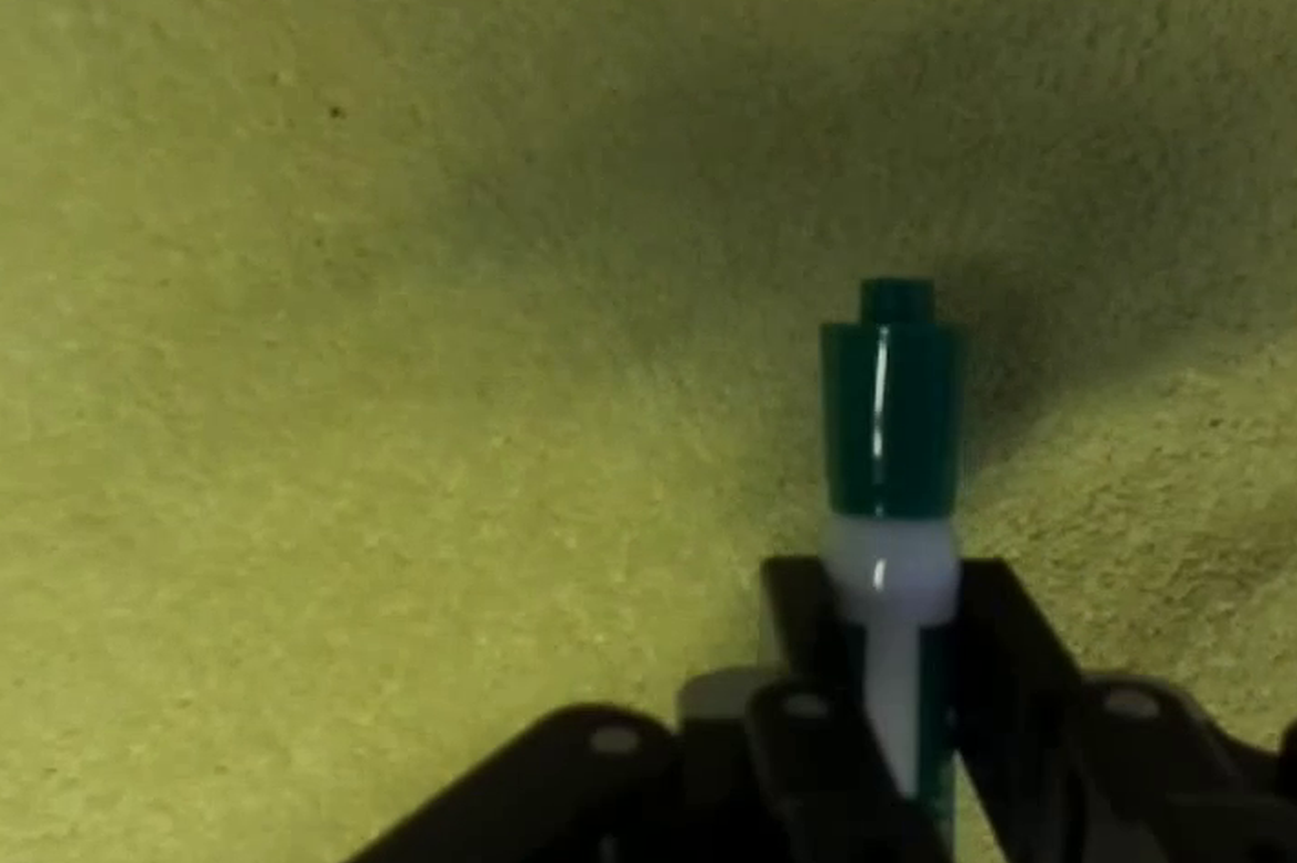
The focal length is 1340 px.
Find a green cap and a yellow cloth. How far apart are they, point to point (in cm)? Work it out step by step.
Green cap: at (889, 357), depth ≈ 16.1 cm
Yellow cloth: at (182, 339), depth ≈ 20.5 cm
Offset in the image plane ≈ 10.1 cm
Depth offset = 20.5 − 16.1 = 4.4 cm
Straight-line distance = √(offset in the image plane² + depth offset²) = √(10.1² + 4.4²) = 11.0 cm
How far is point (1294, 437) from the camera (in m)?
0.193
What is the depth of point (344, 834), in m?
0.228
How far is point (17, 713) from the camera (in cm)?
22.7
